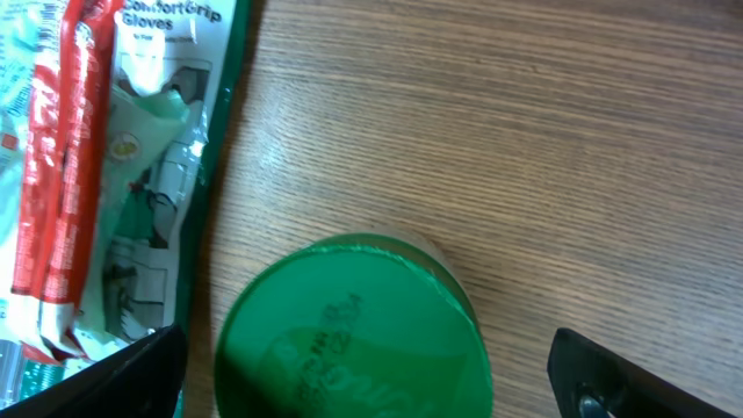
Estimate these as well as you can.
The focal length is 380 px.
**Question:** Horizontal and vertical move so the jaws point at the green-lidded jar at (352, 338)? Measure in mm. A rough figure will do. Use signs: + is left and up.
**Answer:** 3, 11

